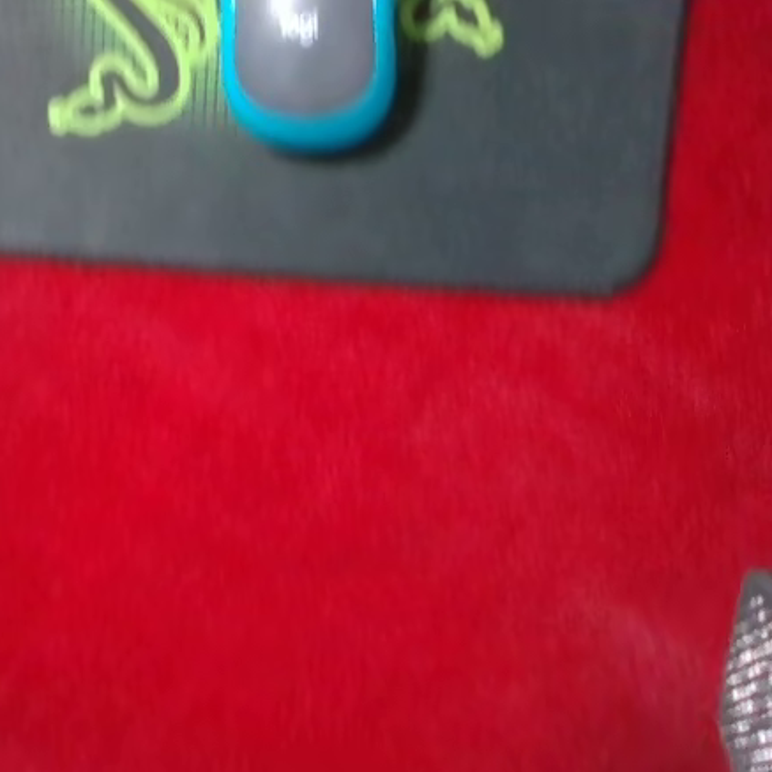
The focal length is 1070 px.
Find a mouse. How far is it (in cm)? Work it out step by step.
Pixel: (306, 23)
Opposite edges: (223, 54), (396, 54)
Span in the image = 396 - 223 = 173 px
Physical span ≈ 5.3 cm
Distance = focal length × physical span / span in the image = 1070 × 5.3 / 173 = 32.8 cm
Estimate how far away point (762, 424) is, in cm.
35.7
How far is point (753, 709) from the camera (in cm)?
12.5
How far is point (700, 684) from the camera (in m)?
0.366
